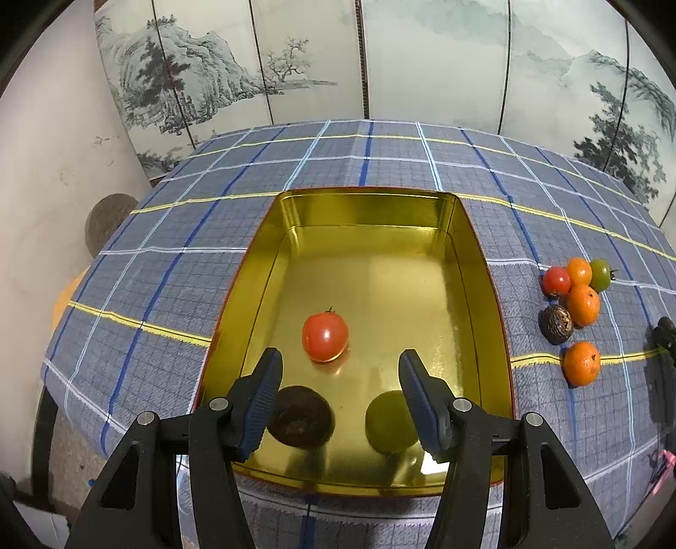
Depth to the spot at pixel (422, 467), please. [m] The camera is 0.128 meters from the spot at pixel (422, 467).
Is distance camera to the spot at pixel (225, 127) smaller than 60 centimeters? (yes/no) No
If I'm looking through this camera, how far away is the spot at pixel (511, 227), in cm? 25.3 centimeters.
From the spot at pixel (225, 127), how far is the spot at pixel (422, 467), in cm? It comes to 139.6 centimeters.
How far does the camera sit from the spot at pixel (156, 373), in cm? It's about 18.0 centimeters away.
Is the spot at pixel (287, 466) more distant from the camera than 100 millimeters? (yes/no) Yes
